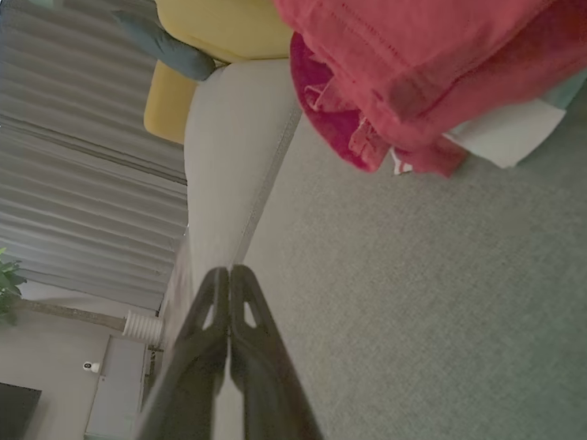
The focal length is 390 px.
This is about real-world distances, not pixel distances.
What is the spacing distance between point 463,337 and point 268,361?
0.395 feet

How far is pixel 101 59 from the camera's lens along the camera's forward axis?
10.913 feet

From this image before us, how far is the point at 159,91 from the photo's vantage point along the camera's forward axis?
2.702m

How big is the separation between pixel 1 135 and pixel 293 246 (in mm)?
4114

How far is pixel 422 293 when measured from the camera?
0.190 m

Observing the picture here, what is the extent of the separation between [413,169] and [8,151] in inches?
166.23

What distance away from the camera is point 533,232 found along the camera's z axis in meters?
0.156

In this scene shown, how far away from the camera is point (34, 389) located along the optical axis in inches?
101.07

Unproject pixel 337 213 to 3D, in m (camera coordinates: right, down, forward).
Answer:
(0.029, -0.004, 0.272)

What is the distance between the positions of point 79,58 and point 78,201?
1.333 metres

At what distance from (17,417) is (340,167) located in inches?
122.25

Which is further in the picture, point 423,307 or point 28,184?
point 28,184

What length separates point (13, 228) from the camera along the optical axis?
358.5cm

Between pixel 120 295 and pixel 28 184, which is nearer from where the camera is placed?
pixel 28 184

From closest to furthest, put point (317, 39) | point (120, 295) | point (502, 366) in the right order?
point (502, 366), point (317, 39), point (120, 295)

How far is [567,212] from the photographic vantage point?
0.148m

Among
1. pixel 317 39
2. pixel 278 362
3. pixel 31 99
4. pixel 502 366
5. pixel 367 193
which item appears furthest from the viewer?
pixel 31 99

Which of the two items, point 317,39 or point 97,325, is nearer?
point 317,39

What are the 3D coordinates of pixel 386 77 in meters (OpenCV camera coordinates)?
(0.035, -0.054, 0.162)

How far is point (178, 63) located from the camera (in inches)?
71.43

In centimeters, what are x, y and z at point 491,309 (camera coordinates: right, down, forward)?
(7.5, 3.4, 16.0)

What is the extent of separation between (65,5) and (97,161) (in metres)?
1.336

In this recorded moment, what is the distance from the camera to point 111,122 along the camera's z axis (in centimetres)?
351.3
